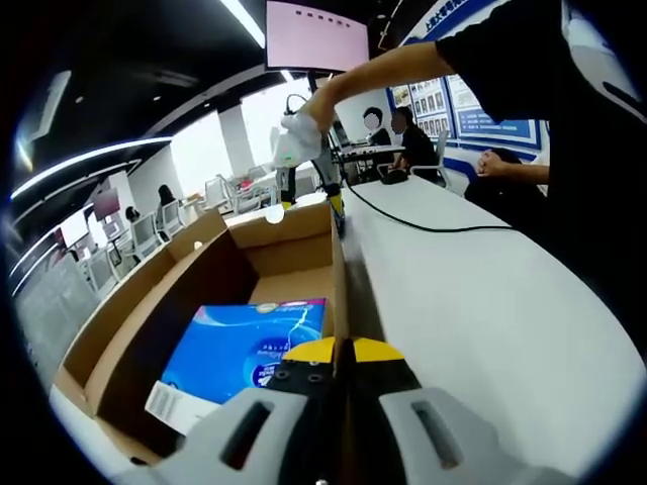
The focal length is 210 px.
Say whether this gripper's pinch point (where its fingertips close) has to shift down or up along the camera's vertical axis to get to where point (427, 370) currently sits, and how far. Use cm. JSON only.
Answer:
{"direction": "down", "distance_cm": 5.1}

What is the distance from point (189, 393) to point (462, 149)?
373.0cm

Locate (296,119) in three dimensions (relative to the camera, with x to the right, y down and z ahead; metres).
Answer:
(-0.051, -0.165, 0.242)

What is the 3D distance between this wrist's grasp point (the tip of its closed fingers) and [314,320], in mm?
20

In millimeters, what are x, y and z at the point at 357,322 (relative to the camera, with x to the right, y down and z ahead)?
(22, 78, 206)

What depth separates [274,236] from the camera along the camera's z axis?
0.285 metres

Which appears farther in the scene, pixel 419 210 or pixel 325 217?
pixel 419 210

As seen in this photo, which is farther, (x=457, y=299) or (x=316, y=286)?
(x=316, y=286)

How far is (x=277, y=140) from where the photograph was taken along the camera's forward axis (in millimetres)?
260

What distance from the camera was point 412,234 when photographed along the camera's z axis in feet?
1.128

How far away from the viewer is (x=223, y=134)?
3.338 meters

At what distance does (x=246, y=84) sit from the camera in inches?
115.72

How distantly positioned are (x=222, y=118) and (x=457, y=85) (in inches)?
163.63

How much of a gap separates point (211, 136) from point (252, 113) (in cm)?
97.0

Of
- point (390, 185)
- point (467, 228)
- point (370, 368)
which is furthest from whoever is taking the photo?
point (390, 185)

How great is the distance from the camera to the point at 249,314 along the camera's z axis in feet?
0.509

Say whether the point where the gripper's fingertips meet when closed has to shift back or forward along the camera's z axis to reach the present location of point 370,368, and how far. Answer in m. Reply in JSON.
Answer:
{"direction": "back", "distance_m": 0.044}

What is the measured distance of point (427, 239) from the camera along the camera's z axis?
1.046ft

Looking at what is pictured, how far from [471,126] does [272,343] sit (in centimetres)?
346.9

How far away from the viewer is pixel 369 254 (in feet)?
1.046

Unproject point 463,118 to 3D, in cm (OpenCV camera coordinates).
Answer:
(193.9, -192.9, 238.0)

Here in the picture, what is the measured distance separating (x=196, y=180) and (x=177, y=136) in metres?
1.163

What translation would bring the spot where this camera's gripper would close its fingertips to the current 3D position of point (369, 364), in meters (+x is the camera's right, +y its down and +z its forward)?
(0.018, 0.002, -0.041)

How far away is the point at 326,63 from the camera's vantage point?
0.758m

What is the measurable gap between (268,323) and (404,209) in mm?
392

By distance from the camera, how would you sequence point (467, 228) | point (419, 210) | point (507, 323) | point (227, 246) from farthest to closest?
1. point (419, 210)
2. point (467, 228)
3. point (227, 246)
4. point (507, 323)

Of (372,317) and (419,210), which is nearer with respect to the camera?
(372,317)
